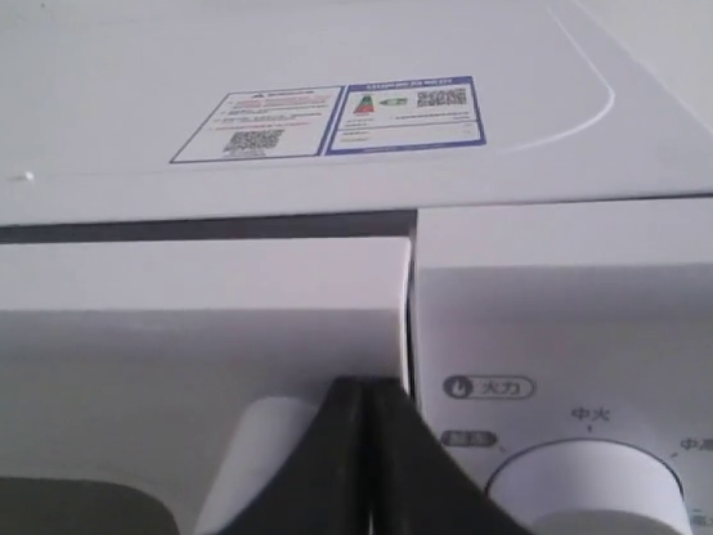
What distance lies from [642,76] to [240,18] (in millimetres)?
262

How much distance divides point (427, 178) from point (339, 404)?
80mm

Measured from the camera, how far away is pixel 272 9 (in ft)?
1.377

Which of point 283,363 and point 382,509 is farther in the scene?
point 283,363

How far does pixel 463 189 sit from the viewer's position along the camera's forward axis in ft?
0.518

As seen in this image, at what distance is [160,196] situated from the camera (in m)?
0.173

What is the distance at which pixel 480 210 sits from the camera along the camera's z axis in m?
0.148

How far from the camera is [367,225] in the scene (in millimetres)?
148

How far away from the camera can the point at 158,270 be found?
0.136 metres

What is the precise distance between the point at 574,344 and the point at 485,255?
0.026 m

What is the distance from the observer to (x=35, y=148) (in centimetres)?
21.5

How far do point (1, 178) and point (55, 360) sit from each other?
89mm

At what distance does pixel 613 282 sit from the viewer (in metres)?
0.126

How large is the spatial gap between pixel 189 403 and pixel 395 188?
0.072 meters

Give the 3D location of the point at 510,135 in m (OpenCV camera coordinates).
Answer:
(0.045, -0.038, 0.183)

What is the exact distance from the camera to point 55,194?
0.591 ft

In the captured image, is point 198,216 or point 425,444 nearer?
point 425,444

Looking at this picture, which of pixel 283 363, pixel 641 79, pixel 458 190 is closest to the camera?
pixel 283 363

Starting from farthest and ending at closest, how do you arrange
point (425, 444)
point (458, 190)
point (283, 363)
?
point (458, 190)
point (283, 363)
point (425, 444)

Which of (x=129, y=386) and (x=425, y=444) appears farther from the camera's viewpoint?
(x=129, y=386)

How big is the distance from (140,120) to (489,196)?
13.9cm

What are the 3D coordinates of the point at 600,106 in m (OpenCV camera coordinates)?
(0.076, -0.050, 0.195)

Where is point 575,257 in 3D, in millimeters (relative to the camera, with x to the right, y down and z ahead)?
(45, -2, 128)
